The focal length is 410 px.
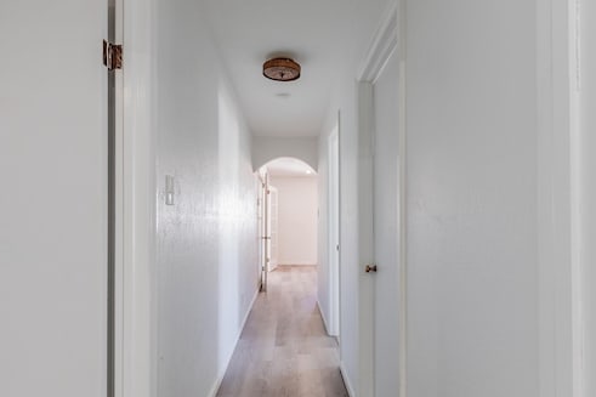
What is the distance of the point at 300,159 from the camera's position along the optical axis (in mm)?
5612

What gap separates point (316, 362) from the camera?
10.8 feet

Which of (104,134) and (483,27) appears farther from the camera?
(104,134)

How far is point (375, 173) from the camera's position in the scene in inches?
92.1

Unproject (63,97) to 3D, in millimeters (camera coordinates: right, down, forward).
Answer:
(-778, -332, 1366)

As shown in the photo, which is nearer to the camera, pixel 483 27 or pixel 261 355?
pixel 483 27

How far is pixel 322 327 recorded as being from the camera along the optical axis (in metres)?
4.39

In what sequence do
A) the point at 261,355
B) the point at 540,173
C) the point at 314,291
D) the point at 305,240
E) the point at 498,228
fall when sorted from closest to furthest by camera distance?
the point at 540,173 < the point at 498,228 < the point at 261,355 < the point at 314,291 < the point at 305,240

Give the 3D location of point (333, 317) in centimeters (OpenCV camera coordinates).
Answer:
(35, 120, 408)

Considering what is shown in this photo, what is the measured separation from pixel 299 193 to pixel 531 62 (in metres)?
9.32

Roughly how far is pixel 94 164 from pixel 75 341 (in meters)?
0.59

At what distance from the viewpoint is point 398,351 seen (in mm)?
1690

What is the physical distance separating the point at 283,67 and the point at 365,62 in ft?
2.90

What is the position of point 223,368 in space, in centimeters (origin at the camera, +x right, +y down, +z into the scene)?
(-56, 128, 301)

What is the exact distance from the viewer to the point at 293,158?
18.6 ft

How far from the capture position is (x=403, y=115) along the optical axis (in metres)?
1.56

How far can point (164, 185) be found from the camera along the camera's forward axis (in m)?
1.63

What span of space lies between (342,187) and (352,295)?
851 millimetres

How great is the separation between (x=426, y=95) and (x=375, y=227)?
3.66 feet

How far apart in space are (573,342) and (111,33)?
5.45 feet

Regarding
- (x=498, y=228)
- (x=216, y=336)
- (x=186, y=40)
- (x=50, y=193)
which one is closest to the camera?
(x=498, y=228)

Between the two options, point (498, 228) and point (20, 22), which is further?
point (20, 22)

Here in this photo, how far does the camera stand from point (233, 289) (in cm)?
364
